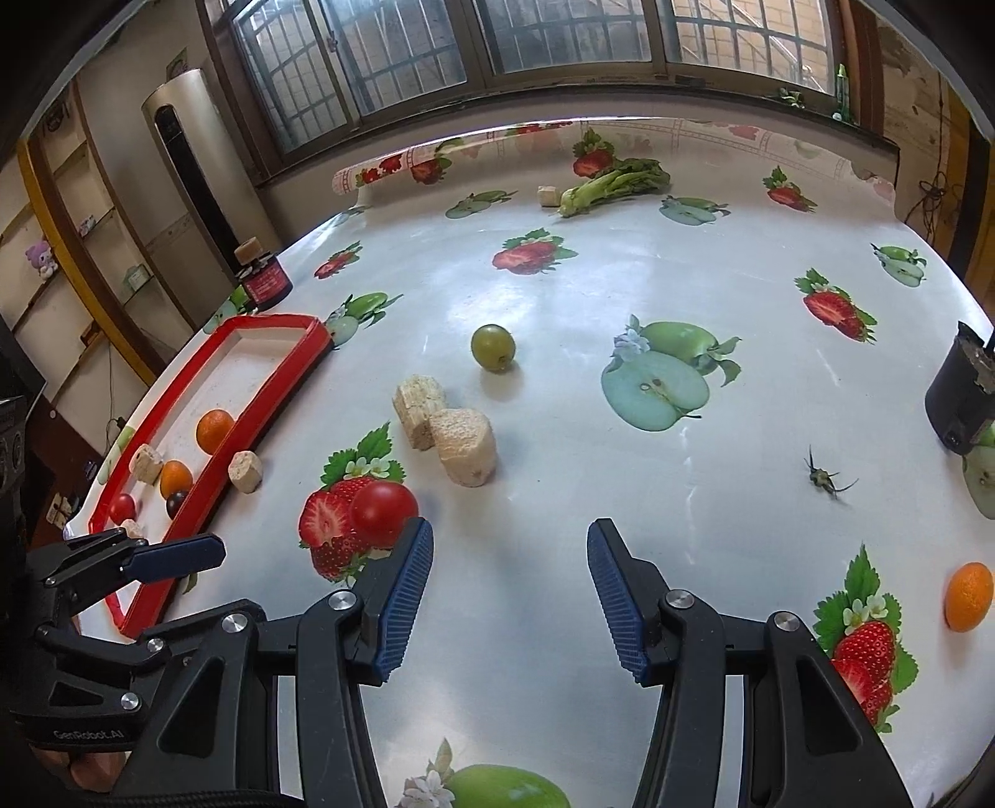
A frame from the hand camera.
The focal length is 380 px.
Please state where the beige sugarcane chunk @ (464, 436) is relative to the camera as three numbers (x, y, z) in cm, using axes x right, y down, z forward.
(-1.9, 0.4, 16.6)
